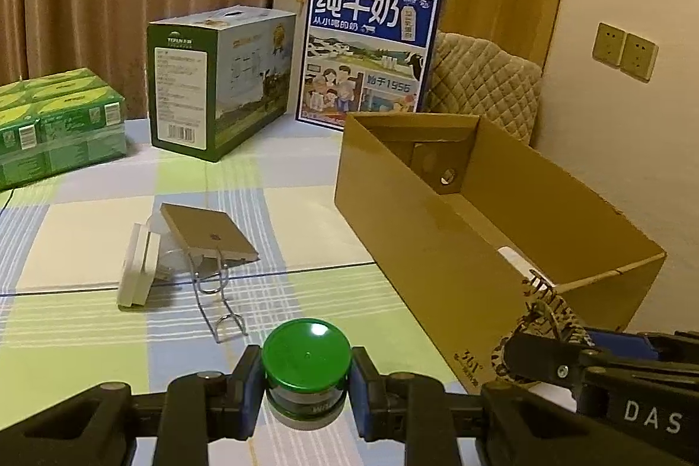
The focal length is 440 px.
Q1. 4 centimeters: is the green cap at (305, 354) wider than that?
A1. nope

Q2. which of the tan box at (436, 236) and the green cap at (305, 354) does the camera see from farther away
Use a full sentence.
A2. Comparing the green cap at (305, 354) and the tan box at (436, 236), the more distant object is the tan box.

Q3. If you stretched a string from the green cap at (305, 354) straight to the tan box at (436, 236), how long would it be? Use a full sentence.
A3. The 3D distance between the green cap at (305, 354) and the tan box at (436, 236) comes to 0.258 meters.

